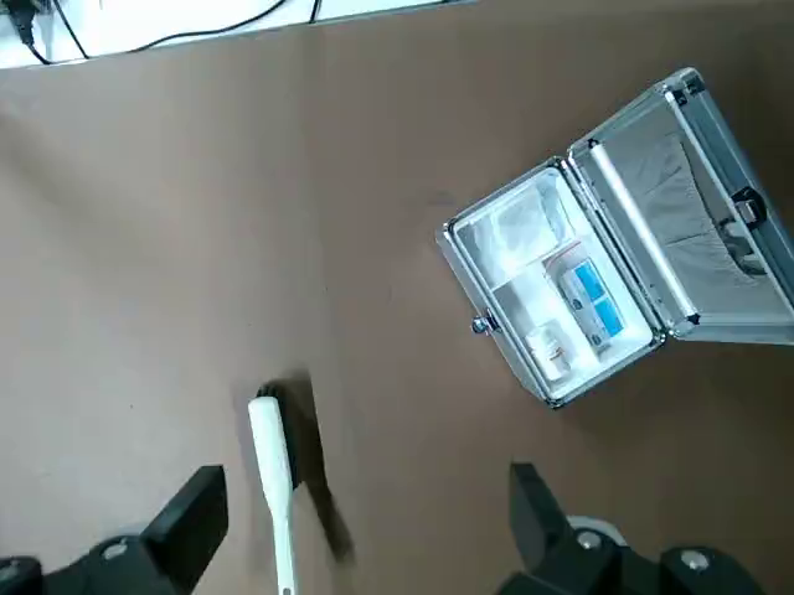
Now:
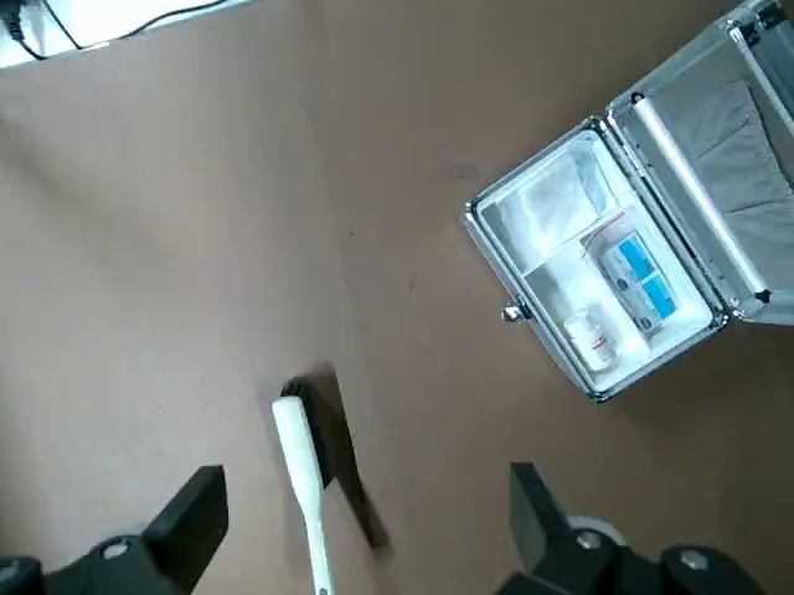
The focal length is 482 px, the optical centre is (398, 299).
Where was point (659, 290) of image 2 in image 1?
[608, 311]
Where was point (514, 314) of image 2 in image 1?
[481, 326]
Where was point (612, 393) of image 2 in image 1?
[566, 400]
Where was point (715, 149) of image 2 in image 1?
[655, 189]
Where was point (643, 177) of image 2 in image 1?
[596, 211]
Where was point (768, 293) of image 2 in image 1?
[698, 316]
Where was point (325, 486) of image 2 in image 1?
[294, 488]
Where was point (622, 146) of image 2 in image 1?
[579, 183]
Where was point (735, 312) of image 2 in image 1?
[670, 332]
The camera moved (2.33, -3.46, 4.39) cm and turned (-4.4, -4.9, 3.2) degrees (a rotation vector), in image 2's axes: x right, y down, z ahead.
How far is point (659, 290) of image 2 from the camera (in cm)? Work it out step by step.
Same point in image 1: (608, 311)
Lens distortion: small
With the camera's turn undone = (608, 311) rotated by (4.4, 4.9, -3.2) degrees = (659, 260)
Disparity in y = 260 - 290 = -30 px
Pixels from centre = 260 - 299 = -39 px
Depth = (focal length · move down - pixels from centre · move ahead) / disparity = (482 · (-3.46) - (-39) · 4.39) / (-30) = (-1667.72 - (-171.21)) / (-30) = -1496.51 / (-30) = 49.9 cm
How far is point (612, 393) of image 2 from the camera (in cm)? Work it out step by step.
Same point in image 1: (566, 400)
Lens distortion: small
With the camera's turn undone = (566, 400) rotated by (4.4, 4.9, -3.2) degrees = (616, 354)
Disparity in y = 354 - 393 = -39 px
Pixels from centre = 354 - 299 = 55 px
Depth = (focal length · move down - pixels from centre · move ahead) / disparity = (482 · (-3.46) - 55 · 4.39) / (-39) = (-1667.72 - 241.45) / (-39) = -1909.17 / (-39) = 49.0 cm
